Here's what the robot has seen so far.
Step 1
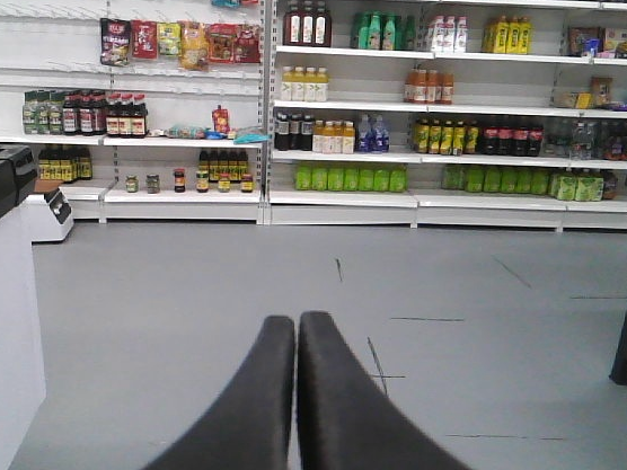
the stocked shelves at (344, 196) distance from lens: 3.32 meters
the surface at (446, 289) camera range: 2.50 meters
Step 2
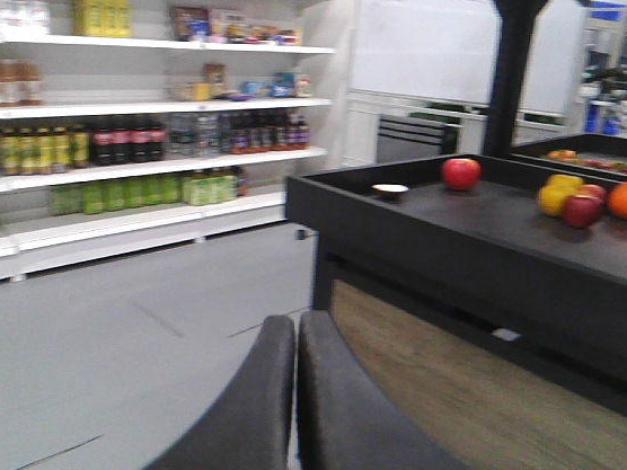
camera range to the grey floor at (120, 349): 1.91 meters
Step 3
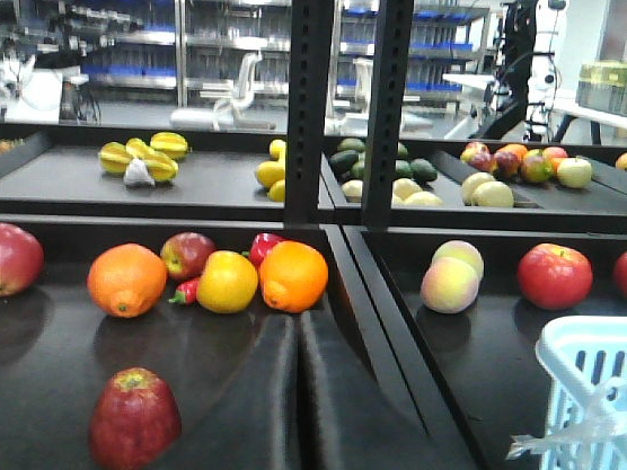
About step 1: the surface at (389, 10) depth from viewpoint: 3.24 meters
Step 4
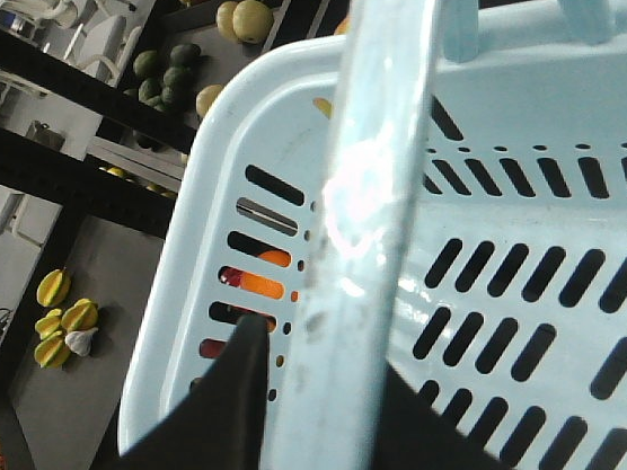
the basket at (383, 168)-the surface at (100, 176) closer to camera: The basket at (383, 168)
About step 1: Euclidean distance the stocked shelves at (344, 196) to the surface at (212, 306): 1.35 meters
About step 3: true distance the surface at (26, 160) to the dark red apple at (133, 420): 1.16 meters
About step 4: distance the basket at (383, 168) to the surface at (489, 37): 0.13 meters
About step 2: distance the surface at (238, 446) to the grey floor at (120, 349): 1.98 meters
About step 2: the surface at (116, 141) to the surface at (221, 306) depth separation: 0.39 meters
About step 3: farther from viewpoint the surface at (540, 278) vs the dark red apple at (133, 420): The surface at (540, 278)
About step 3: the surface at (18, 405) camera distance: 0.54 meters
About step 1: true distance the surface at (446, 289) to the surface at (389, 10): 1.73 meters
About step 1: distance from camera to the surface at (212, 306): 2.21 meters
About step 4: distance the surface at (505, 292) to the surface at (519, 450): 0.08 meters
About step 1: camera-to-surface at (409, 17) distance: 3.27 meters
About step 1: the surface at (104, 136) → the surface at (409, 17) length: 1.89 meters
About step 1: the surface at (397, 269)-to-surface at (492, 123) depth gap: 0.75 meters
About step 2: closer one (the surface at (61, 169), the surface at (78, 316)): The surface at (78, 316)
